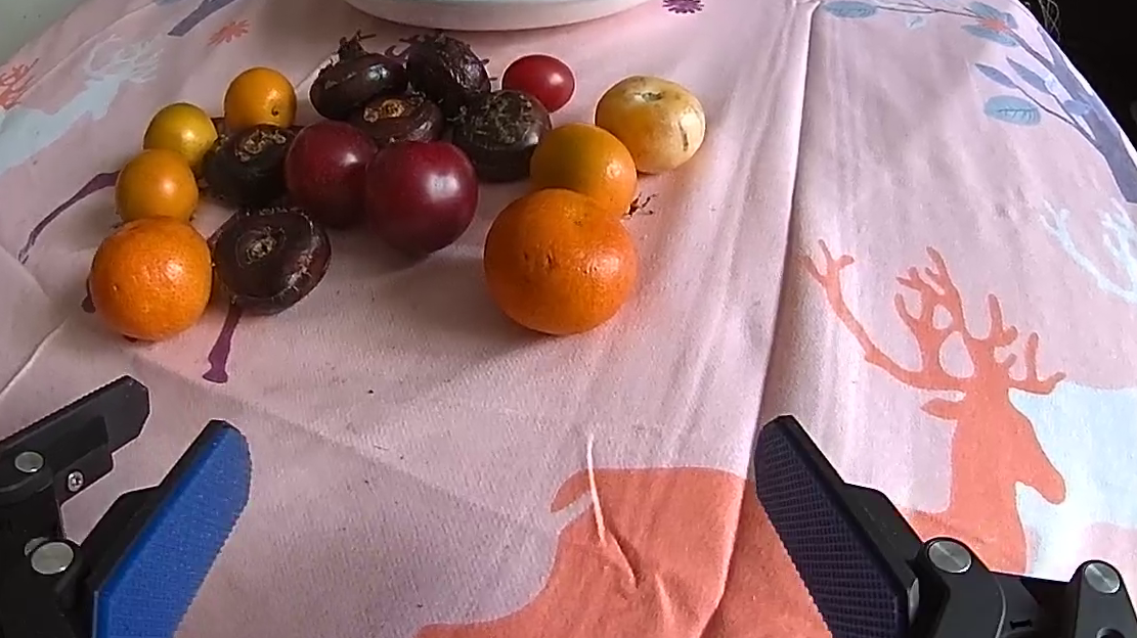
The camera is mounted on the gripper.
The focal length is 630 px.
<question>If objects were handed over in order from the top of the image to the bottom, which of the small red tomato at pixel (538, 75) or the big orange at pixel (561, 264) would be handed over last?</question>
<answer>the big orange</answer>
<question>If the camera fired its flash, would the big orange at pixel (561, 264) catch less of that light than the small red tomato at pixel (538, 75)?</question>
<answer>no</answer>
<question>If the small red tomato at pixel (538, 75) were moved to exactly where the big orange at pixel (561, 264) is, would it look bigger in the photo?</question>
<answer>yes</answer>
